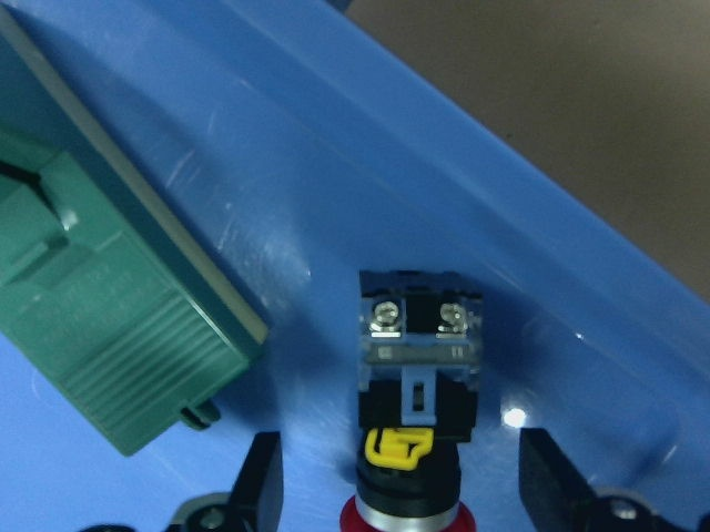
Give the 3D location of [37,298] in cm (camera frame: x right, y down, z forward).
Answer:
(-7.7, 0.7, 12.3)

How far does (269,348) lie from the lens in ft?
0.52

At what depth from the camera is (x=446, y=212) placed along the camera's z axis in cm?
14.5

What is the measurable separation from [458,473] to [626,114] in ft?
0.37

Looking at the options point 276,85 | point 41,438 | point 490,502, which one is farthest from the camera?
point 41,438

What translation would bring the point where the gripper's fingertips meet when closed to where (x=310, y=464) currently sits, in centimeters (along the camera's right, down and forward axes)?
(-2.8, 0.6, 0.6)

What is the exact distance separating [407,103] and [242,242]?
0.209 ft

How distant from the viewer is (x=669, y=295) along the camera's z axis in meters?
0.13

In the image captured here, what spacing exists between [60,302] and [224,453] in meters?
0.07

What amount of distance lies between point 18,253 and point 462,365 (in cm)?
10.9

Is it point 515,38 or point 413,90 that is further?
point 515,38

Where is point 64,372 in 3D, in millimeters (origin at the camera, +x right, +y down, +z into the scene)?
(-73, 26, 128)

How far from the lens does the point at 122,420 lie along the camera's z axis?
0.13 meters

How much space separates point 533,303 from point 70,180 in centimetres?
13.0

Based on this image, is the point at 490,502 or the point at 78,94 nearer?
the point at 490,502

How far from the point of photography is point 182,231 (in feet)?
0.48

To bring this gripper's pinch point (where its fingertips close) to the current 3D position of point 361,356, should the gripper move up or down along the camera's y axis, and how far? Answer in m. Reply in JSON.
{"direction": "up", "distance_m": 0.035}

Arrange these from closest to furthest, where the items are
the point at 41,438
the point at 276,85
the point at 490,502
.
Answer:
1. the point at 490,502
2. the point at 276,85
3. the point at 41,438

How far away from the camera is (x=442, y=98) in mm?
120

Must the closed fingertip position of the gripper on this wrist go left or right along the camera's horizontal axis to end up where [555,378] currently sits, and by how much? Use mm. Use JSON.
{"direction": "right", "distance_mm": 50}

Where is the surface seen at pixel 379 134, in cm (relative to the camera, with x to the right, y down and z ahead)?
(0.6, -3.3, 12.9)

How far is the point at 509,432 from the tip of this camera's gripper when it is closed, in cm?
3.7

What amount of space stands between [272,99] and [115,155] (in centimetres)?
4.5

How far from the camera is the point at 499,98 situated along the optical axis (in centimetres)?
14.9

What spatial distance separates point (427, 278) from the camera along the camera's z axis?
14.3 cm

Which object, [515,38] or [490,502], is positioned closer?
[490,502]

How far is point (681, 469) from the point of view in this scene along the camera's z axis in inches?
6.37
